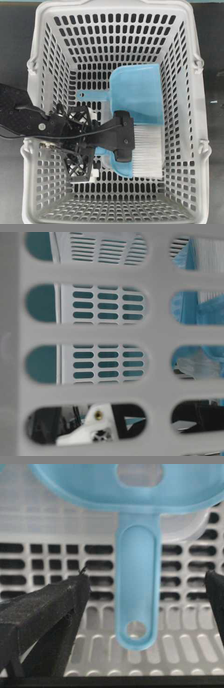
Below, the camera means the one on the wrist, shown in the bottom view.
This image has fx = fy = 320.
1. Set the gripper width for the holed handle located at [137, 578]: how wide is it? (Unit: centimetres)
approximately 2.5 cm
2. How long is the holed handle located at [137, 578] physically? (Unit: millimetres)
approximately 79 mm
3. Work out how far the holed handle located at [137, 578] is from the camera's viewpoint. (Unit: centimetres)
approximately 17.7 cm
